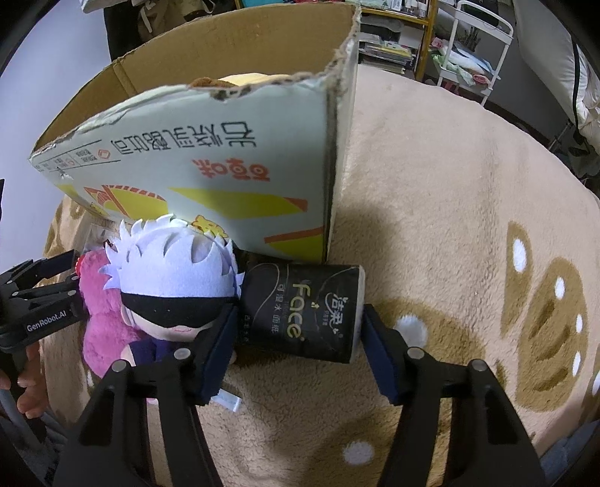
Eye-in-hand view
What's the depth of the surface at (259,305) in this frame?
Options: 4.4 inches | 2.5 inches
4.4 inches
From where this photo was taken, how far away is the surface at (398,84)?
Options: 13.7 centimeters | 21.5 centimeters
21.5 centimeters
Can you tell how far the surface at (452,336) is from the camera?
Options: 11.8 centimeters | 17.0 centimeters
11.8 centimeters
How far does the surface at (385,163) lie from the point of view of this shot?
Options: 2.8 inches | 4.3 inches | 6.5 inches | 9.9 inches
6.5 inches
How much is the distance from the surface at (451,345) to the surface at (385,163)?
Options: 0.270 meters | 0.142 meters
0.142 meters
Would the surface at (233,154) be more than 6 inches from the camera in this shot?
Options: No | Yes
No
